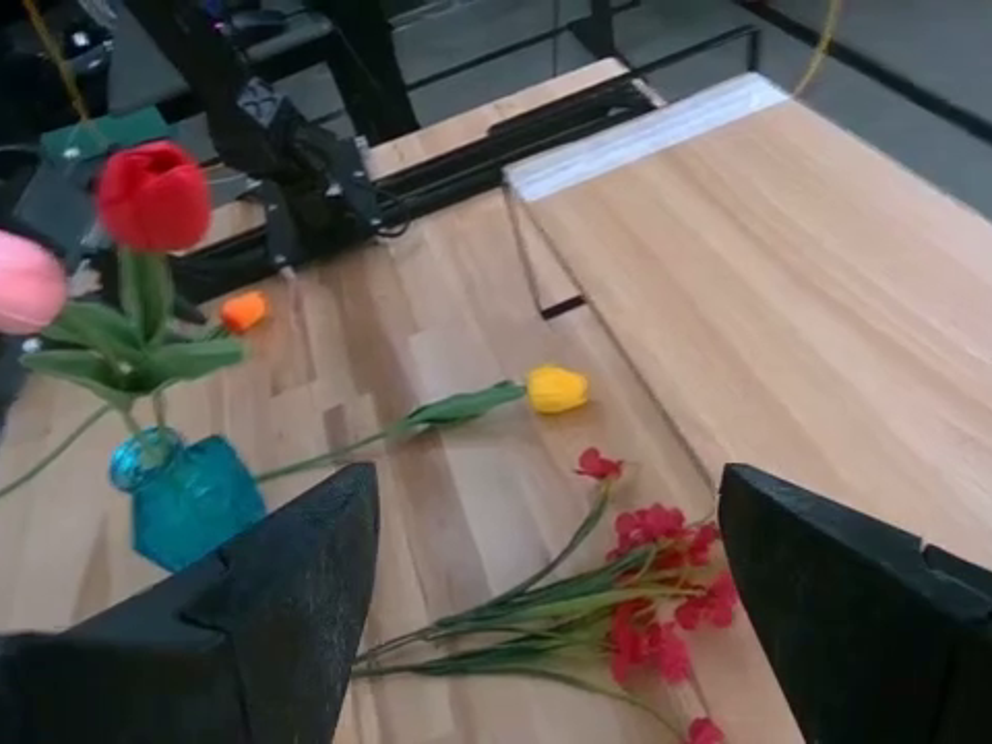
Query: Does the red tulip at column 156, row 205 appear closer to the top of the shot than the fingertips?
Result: Yes.
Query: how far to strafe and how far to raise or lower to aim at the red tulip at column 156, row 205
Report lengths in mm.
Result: Go 116 millimeters left and 32 millimeters up.
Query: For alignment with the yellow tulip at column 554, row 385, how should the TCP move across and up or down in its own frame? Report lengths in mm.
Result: Move the gripper 31 millimeters right and 126 millimeters down.
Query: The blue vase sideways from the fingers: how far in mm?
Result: 196 millimeters left.
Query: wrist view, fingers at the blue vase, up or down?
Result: In the picture, down.
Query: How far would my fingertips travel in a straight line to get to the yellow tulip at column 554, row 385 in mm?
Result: Approximately 386 millimeters.
